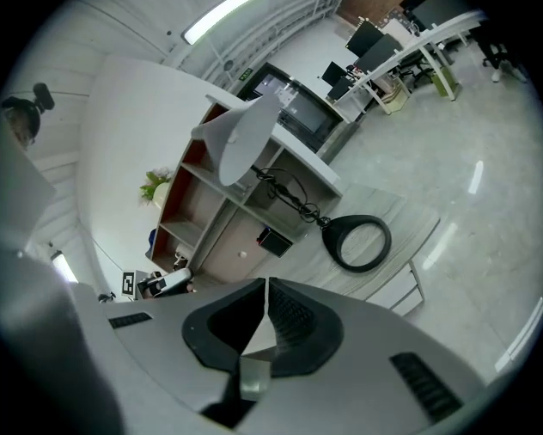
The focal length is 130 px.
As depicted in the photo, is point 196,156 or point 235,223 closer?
point 196,156

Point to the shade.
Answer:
(239, 139)

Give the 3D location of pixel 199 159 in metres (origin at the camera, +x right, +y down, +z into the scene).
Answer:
(-0.313, -0.254, 0.498)

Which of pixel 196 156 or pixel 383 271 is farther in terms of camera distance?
pixel 196 156

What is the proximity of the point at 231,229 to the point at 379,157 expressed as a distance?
6.394 feet

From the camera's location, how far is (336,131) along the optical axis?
8.378 feet

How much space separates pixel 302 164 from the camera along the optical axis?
42.7cm

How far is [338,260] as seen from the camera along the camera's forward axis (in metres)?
0.29

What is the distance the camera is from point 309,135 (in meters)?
2.73

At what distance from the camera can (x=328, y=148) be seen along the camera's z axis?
2.67 meters

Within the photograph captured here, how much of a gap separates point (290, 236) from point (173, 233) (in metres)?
0.53

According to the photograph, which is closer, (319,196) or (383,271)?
(383,271)

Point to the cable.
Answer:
(287, 196)

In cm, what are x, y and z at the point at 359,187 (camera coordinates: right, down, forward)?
(29.3, -9.9, 38.1)

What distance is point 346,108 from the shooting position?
223.8cm

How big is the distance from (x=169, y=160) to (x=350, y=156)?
2.55 metres

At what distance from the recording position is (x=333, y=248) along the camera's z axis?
316 mm

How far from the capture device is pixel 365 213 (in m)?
0.31

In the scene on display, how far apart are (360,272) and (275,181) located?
11.27 inches
